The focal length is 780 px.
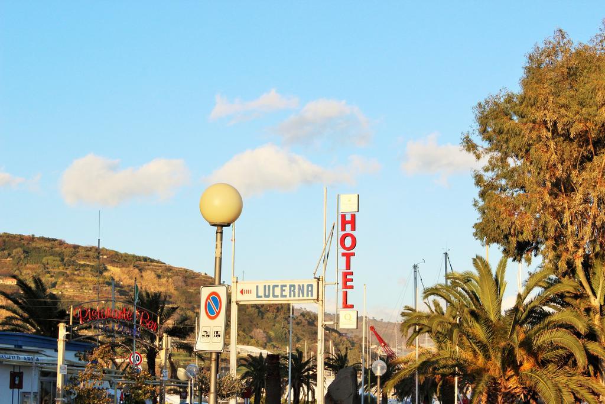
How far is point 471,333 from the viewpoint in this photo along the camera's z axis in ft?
103

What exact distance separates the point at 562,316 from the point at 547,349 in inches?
63.3

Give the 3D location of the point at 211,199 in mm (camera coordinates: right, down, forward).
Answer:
(-1372, -36, 11656)

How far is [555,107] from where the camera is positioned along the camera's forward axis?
33906 millimetres

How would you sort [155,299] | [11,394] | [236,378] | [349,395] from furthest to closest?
[155,299]
[349,395]
[11,394]
[236,378]

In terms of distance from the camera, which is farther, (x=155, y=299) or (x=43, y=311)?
(x=155, y=299)

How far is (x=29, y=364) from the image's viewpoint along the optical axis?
3106 cm

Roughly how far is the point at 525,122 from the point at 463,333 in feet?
34.8

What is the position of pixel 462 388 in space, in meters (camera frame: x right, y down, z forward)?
(9.20, 10.71, 44.50)

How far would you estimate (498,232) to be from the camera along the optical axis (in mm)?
39250

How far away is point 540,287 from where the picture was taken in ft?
111

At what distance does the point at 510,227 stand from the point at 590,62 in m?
8.36

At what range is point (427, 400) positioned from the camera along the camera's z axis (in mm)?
59688

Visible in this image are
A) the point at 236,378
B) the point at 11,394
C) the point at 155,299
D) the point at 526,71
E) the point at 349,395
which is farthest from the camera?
the point at 155,299

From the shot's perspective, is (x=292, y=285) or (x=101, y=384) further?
(x=292, y=285)

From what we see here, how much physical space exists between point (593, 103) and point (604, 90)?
2.40ft

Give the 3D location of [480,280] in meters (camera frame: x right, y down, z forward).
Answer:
(7.38, 3.24, 32.25)

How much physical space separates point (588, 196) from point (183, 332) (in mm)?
30483

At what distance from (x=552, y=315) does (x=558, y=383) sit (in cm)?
278

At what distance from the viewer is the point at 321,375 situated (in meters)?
39.0

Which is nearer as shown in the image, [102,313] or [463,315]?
[463,315]

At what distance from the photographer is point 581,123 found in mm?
33375

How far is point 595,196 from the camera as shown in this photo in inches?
1308
